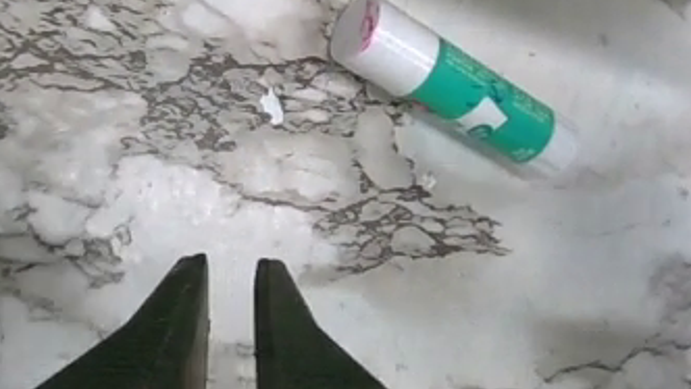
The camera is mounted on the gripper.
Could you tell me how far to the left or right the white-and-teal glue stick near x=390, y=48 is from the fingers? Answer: Right by 3.8 centimetres
